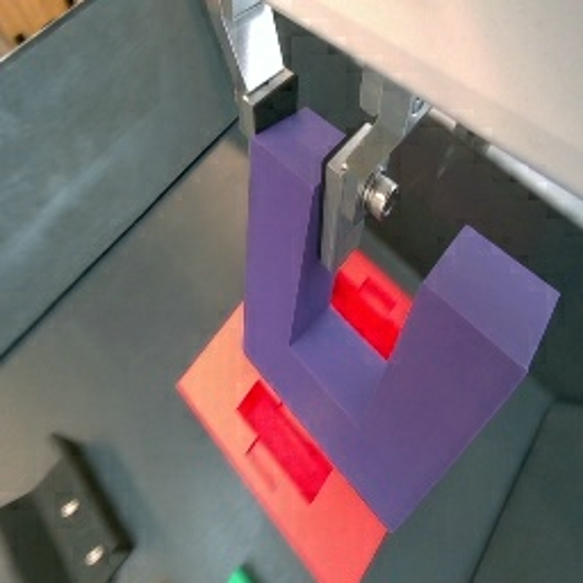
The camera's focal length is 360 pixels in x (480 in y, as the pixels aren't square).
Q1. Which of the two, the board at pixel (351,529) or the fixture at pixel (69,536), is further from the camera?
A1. I think the fixture.

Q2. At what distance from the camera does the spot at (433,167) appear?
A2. The spot at (433,167) sits about 16.0 inches away.

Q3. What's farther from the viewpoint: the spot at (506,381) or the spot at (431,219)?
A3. The spot at (431,219) lies farther out.

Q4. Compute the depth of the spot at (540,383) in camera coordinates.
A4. 16.4 inches, roughly.

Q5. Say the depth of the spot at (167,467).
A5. It's about 16.1 inches away.

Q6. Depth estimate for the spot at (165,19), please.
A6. Somewhere near 20.8 inches.

